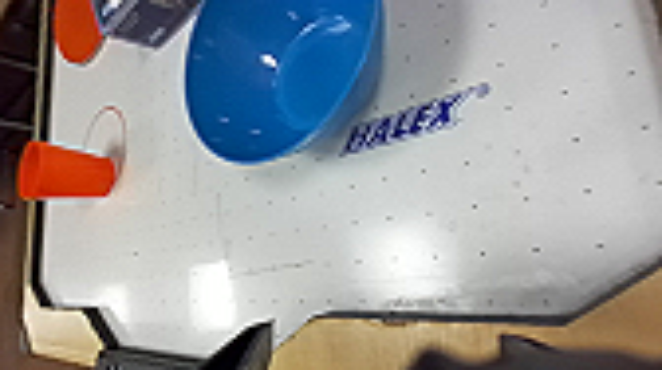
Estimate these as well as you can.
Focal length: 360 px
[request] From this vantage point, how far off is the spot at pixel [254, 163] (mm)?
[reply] It's about 227 mm away.
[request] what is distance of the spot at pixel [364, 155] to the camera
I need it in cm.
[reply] 24.0 cm.
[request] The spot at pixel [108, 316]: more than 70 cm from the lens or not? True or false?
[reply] false
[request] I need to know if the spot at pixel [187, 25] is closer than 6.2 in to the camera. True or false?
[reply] false
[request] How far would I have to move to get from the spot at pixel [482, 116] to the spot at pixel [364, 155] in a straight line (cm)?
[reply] Somewhere around 7.7 cm.
